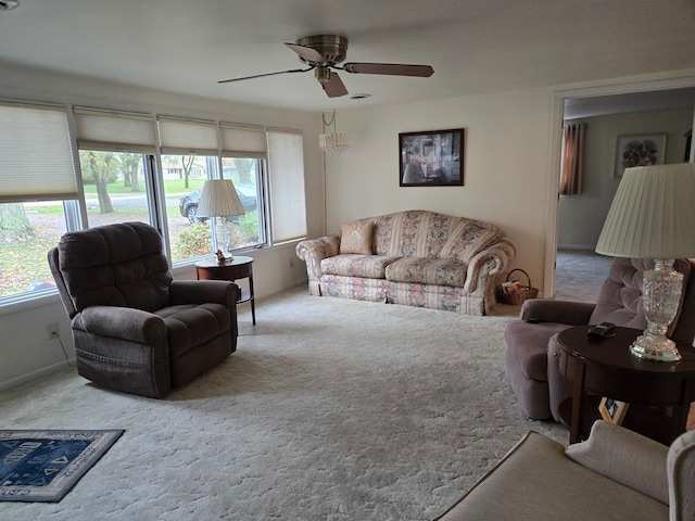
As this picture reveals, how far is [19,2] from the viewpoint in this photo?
2.03 meters

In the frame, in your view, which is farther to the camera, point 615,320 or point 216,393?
point 216,393

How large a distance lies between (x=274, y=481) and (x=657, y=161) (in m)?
8.13

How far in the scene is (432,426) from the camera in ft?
8.29

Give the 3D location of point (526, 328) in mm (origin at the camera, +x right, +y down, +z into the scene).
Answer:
(1122, 426, 2752)

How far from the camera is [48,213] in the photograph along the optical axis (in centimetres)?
353

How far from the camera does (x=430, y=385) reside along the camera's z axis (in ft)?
9.89

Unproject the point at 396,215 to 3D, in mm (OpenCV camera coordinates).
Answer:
(642, -586, 5695)

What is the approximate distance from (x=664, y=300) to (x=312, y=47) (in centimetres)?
234

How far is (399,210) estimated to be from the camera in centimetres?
588

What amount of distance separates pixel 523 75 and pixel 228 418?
12.6 feet

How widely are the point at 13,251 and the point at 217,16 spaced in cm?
243

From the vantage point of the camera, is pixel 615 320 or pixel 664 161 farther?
pixel 664 161

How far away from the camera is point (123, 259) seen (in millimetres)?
3441

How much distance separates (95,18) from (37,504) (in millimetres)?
2393

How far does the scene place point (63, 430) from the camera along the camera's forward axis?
2.59m

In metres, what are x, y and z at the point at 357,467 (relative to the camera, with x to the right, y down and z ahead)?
(0.05, 1.03, 2.18)

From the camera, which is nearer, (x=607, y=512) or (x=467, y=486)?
(x=607, y=512)

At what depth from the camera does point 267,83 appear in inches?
157

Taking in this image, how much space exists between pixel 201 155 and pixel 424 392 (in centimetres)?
334

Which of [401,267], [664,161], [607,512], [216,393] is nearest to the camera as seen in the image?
[607,512]

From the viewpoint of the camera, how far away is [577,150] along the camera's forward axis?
7988mm

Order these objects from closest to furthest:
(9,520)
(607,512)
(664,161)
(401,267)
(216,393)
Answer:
(607,512), (9,520), (216,393), (401,267), (664,161)
